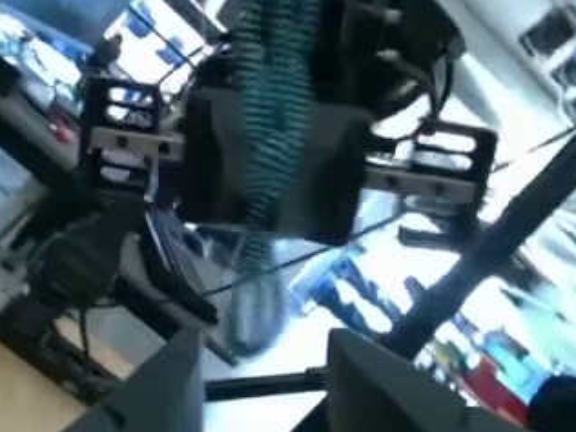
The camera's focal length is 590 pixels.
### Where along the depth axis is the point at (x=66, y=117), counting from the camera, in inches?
45.6 in

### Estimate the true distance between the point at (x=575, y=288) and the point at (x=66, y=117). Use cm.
451.6 cm

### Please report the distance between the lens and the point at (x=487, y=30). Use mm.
4249 mm

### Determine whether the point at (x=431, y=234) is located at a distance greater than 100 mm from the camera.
yes

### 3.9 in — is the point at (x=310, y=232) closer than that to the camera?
no

